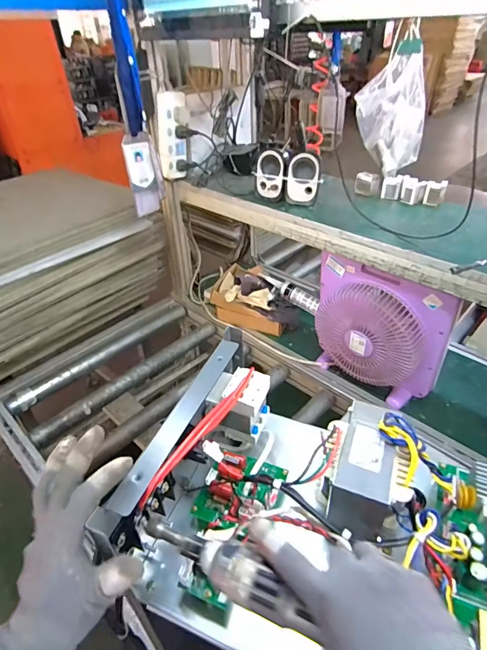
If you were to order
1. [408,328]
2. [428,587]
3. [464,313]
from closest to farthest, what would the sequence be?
1. [428,587]
2. [408,328]
3. [464,313]

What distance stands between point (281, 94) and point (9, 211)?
37.55 inches

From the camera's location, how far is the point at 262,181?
0.98 meters

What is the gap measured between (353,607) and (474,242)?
2.339ft

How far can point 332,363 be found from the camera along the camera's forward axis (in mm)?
1073

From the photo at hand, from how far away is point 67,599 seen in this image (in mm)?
291

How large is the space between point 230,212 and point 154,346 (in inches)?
25.47

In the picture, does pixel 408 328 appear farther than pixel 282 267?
No

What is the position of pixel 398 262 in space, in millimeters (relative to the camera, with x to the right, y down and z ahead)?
(305, -122, 778)

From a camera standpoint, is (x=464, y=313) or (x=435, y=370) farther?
(x=464, y=313)

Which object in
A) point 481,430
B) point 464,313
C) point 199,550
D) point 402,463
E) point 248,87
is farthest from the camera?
point 464,313

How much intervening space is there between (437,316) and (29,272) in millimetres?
973

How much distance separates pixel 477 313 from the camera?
1332 mm

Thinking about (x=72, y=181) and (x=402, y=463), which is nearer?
(x=402, y=463)

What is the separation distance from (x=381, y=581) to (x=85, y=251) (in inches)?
43.30

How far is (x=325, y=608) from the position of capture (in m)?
0.24

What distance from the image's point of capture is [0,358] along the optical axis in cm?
109.0

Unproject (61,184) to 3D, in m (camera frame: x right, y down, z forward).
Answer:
(-0.594, -0.457, 1.288)

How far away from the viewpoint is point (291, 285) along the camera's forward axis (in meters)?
1.23

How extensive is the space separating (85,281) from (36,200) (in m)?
0.36

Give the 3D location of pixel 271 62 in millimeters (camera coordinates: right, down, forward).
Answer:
(85, -792, 1193)

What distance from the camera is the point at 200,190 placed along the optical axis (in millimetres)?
1110

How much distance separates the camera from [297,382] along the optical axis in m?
1.13
